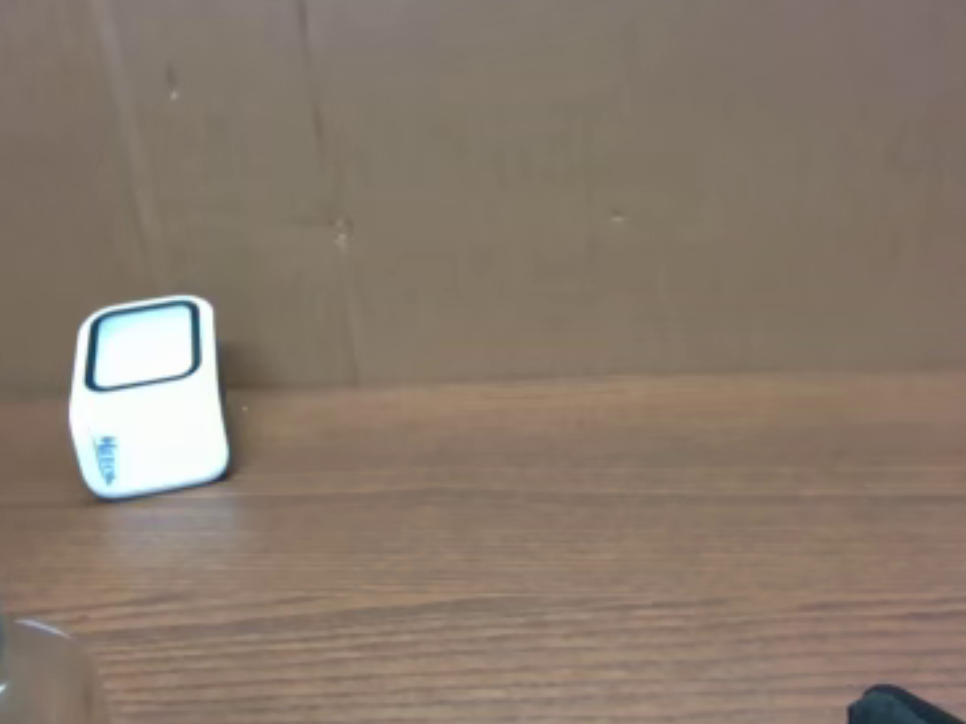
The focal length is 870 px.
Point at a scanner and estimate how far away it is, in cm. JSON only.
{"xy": [153, 397], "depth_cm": 51.8}
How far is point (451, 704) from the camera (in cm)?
35.0
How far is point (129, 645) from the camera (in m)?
0.405
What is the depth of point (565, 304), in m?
0.602
